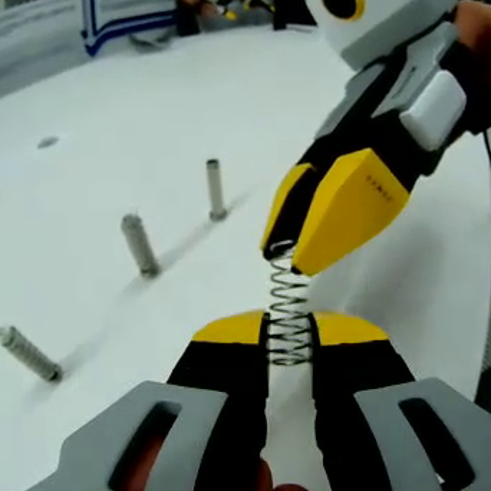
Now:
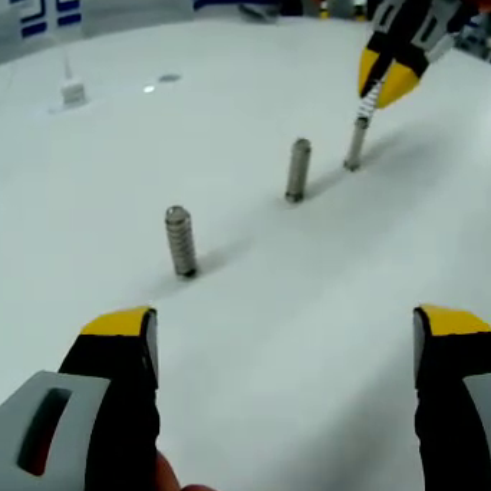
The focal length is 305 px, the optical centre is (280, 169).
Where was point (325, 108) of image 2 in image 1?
[200, 143]
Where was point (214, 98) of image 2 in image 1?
[85, 158]
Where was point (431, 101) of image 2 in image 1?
[329, 101]
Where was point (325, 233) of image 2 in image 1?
[185, 313]
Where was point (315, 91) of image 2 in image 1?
[193, 123]
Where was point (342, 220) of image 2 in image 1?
[206, 292]
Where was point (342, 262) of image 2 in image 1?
hidden
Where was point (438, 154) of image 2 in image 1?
hidden
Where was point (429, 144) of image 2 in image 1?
hidden
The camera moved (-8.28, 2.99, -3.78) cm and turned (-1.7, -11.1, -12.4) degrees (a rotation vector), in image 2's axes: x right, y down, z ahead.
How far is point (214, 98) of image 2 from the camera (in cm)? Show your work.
In image 1: (85, 158)
Lens distortion: too large to triangulate
Estimated depth ≈ 42.7 cm
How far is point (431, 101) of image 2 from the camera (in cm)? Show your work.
In image 1: (329, 101)
Lens distortion: too large to triangulate
Estimated depth ≈ 54.2 cm
